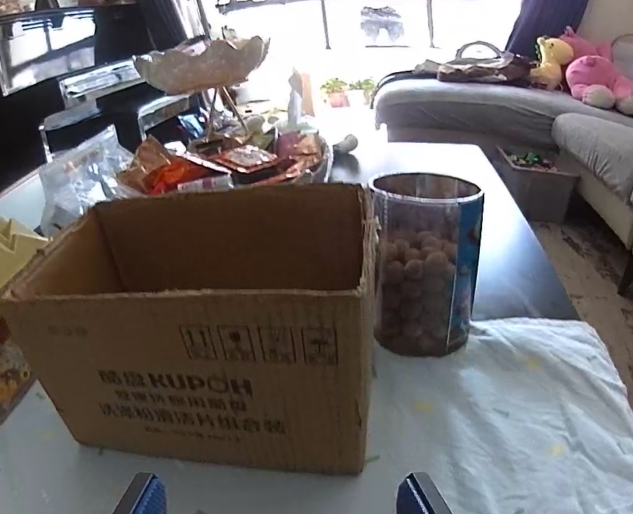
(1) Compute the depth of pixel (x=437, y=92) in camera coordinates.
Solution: The z-distance from the camera to pixel (x=437, y=92) is 170.7cm.
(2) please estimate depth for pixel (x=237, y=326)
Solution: In camera coordinates, pixel (x=237, y=326) has a depth of 21.4cm.
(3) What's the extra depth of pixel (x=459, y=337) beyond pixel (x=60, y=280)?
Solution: The difference in camera distance, pixel (x=459, y=337) minus pixel (x=60, y=280), is 7.1cm.
